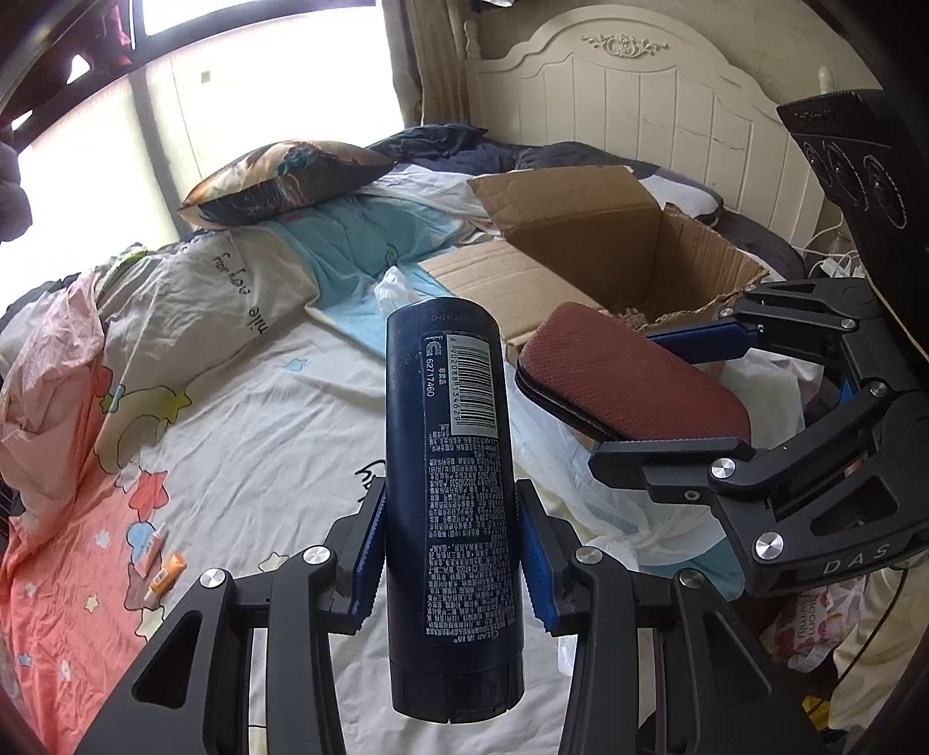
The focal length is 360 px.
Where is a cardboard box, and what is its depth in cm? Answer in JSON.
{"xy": [588, 226], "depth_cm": 32.4}
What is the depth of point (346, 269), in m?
0.55
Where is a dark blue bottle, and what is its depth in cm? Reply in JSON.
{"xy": [453, 552], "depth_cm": 8.6}
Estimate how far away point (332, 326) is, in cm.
47.3
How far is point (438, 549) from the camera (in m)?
0.09
